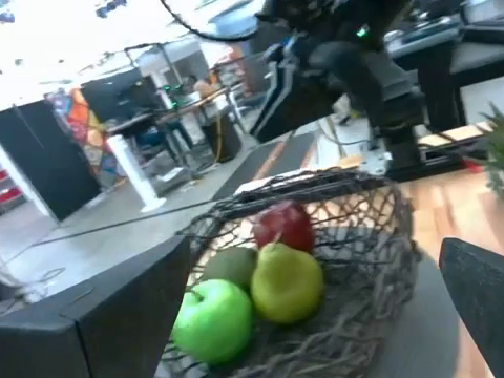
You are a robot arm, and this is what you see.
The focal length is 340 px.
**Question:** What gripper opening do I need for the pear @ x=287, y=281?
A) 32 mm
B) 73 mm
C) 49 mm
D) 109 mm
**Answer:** B

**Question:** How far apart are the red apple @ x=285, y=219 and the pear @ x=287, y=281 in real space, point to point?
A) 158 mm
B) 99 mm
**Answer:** B

